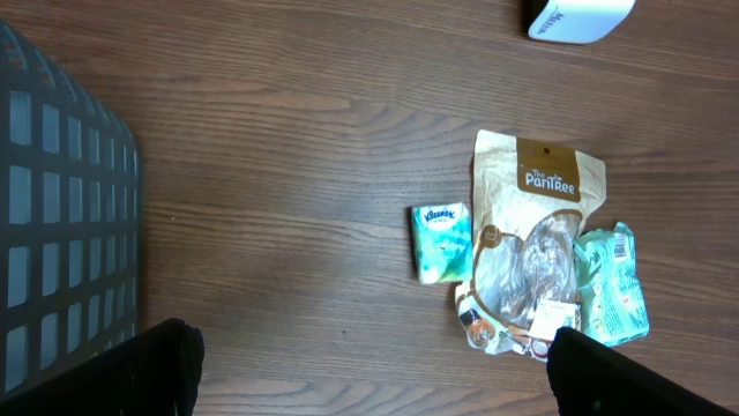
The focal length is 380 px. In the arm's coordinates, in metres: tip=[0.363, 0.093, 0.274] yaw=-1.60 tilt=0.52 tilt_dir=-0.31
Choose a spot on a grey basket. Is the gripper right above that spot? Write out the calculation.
Grey basket: at (71, 161)
Going straight down, the gripper lands at: (326, 255)
Offset right in the image ≈ -0.146 m
Offset up in the image ≈ 0.064 m
Image right, in the arm's axes = (cos(yaw), sin(yaw)) = (cos(-1.60), sin(-1.60)) = (-0.029, -1.000)
Image up, in the arm's axes = (-sin(yaw), cos(yaw)) = (1.000, -0.029)
Move = offset right · image right + offset up · image up = -0.146 · (-0.029, -1.000) + 0.064 · (1.000, -0.029) = (0.068, 0.144) m
Target = tip + move = (0.363, 0.093) + (0.068, 0.144) = (0.431, 0.237) m
Length of the move = √(0.068² + 0.144²) = 0.159 m
Lined up (within 0.02 m)? 0.159 ≥ 0.02, so no
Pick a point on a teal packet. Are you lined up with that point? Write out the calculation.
Teal packet: at (614, 310)
Going straight down, the gripper lands at: (326, 255)
Offset right in the image ≈ 0.300 m
Offset up in the image ≈ -0.056 m
Image right, in the arm's axes = (cos(yaw), sin(yaw)) = (cos(-1.60), sin(-1.60)) = (-0.029, -1.000)
Image up, in the arm's axes = (-sin(yaw), cos(yaw)) = (1.000, -0.029)
Move = offset right · image right + offset up · image up = 0.300 · (-0.029, -1.000) + (-0.056) · (1.000, -0.029) = (-0.065, -0.298) m
Target = tip + move = (0.363, 0.093) + (-0.065, -0.298) = (0.298, -0.205) m
Length of the move = √((-0.065)² + (-0.298)²) = 0.305 m
Lined up (within 0.02 m)? 0.305 ≥ 0.02, so no
